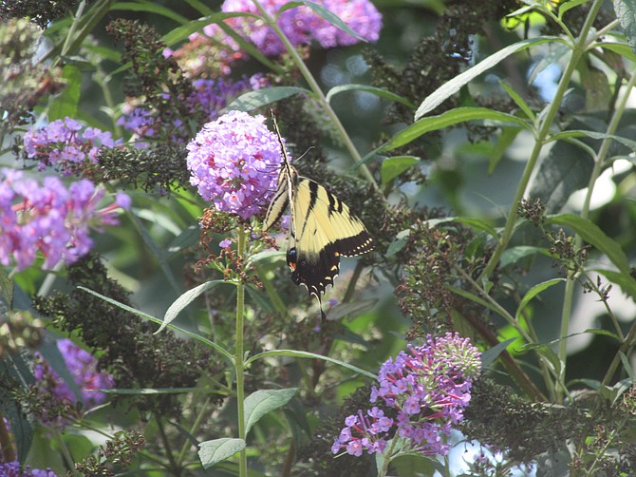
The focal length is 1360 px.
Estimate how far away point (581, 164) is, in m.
0.60
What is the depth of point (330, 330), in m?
0.58
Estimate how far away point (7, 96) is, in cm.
41.7
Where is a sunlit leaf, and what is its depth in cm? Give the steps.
Position in the image: (476, 72)
Edges: (415, 112), (555, 36)
Apparent span = sqrt((555 - 415)**2 + (112 - 36)**2) = 159 px
True span ~ 6.1 cm
Depth = focal length * true span / apparent span = 1360 * 6.1 / 159 = 52.2 cm
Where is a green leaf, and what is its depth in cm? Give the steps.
Position in the image: (160, 322)
Edges: (79, 286), (233, 356)
Apparent span = sqrt((233 - 79)**2 + (356 - 286)**2) = 169 px
True span ~ 5.9 cm
Depth = focal length * true span / apparent span = 1360 * 5.9 / 169 = 47.5 cm
